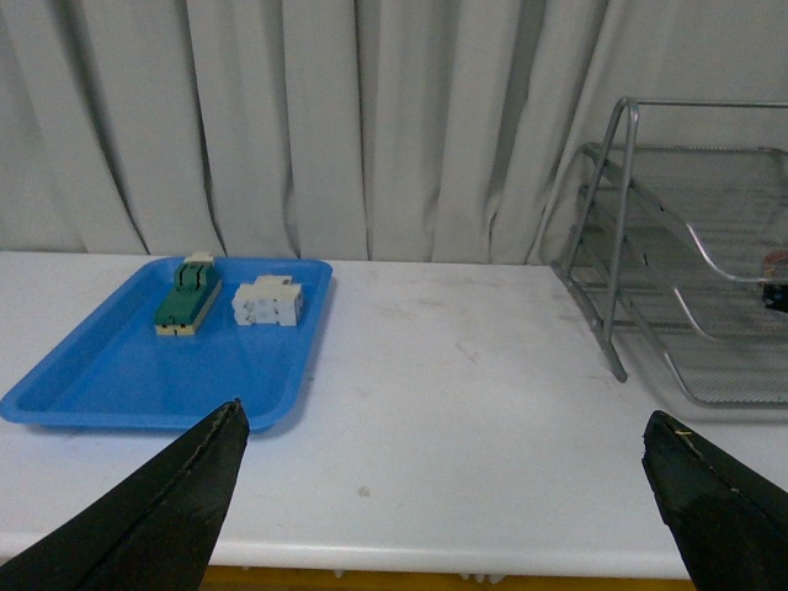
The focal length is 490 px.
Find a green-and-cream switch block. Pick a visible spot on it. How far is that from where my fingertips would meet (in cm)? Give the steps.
Where the fingertips would meet: at (436, 406), depth ≈ 10.2 cm
Green-and-cream switch block: at (187, 297), depth ≈ 60.6 cm
Forward = object depth − fingertip depth = 60.6 − 10.2 = 50.4 cm
Right of the fingertips ≈ -26.3 cm
Down from the fingertips ≈ -2.8 cm
Distance = √(forward² + right² + down²) = √(50.4² + (-26.3)² + (-2.8)²) = 56.9 cm
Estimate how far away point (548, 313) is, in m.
0.644
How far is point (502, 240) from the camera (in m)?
0.728
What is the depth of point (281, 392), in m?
0.503
